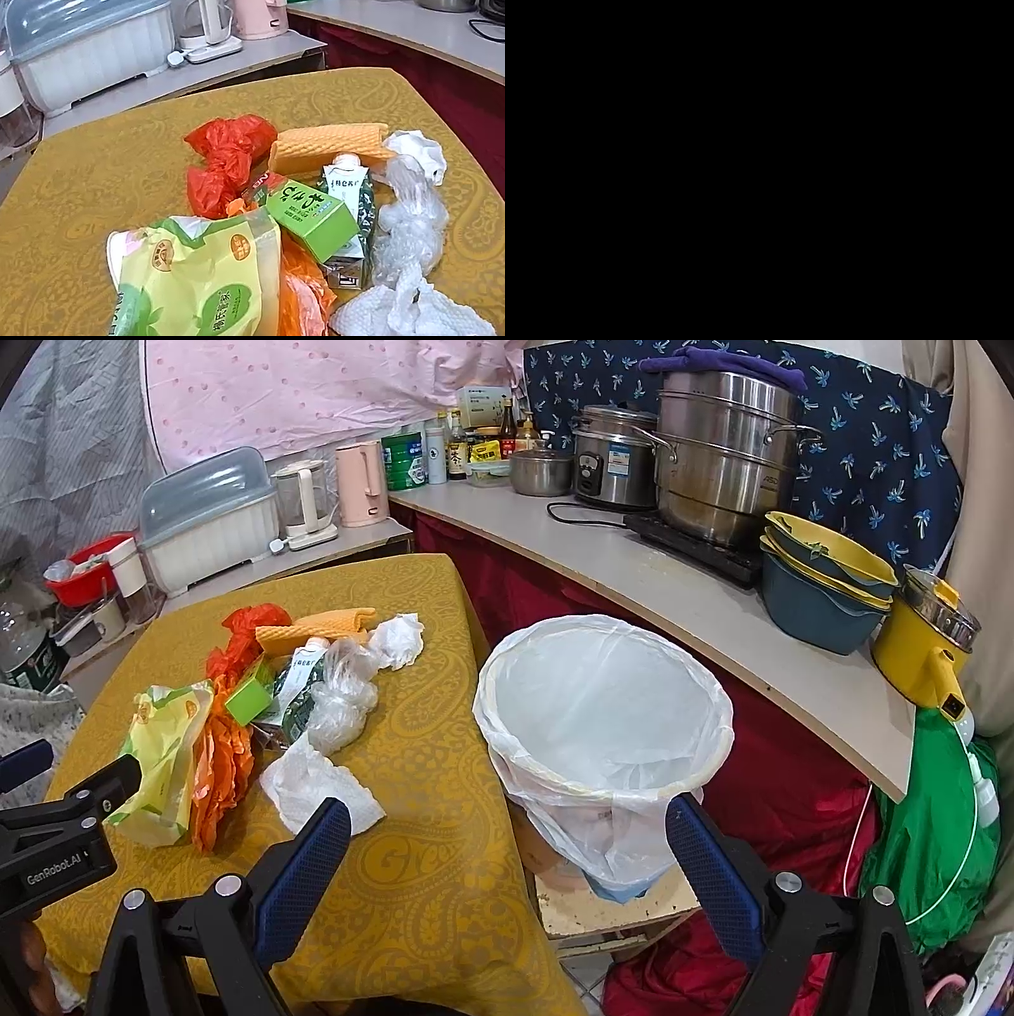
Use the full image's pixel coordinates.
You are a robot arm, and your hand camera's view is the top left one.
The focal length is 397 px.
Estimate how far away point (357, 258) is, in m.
0.301
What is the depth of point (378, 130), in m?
0.412
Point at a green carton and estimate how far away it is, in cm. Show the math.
Location: (313, 214)
Edges: (293, 235), (330, 197)
Size in pixels = √((330 − 293)² + (235 − 197)²) = 53 px
Physical size ≈ 4.0 cm
Depth = focal length × physical size / size in pixels = 397 × 4.0 / 53 = 30.0 cm
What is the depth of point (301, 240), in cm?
27.7
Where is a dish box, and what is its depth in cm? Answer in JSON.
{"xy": [94, 35], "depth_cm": 71.7}
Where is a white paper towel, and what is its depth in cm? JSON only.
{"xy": [416, 330], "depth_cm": 25.9}
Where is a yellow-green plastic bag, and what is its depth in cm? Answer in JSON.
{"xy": [197, 317], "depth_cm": 25.1}
